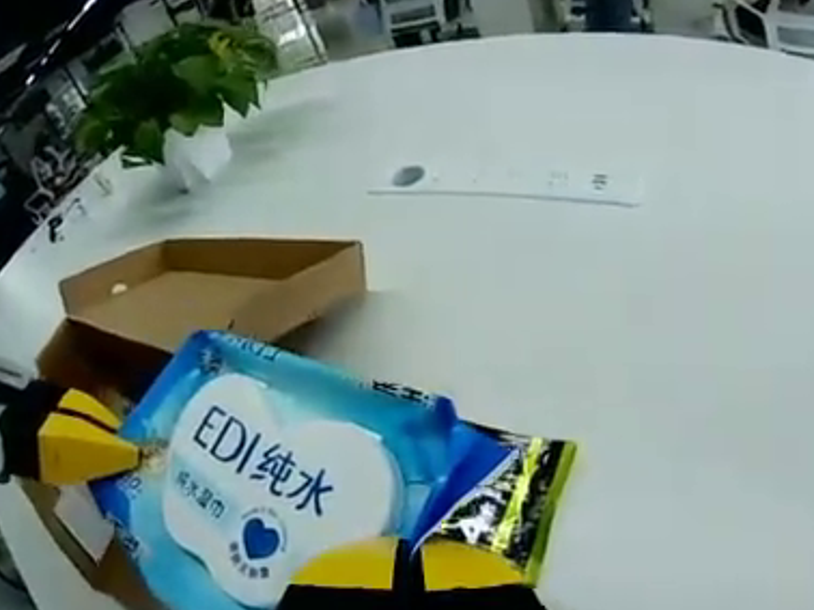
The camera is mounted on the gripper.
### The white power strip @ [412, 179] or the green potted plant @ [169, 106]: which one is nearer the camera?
The white power strip, it seems.

